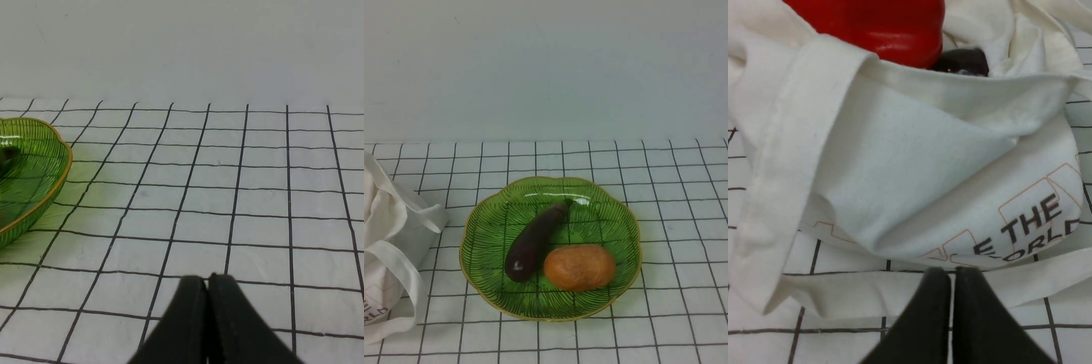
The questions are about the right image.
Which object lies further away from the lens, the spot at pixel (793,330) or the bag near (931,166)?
the spot at pixel (793,330)

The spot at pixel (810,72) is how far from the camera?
177mm

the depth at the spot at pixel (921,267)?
278mm

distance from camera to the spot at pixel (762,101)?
193mm

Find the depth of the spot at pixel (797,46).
208mm

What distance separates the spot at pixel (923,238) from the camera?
214mm

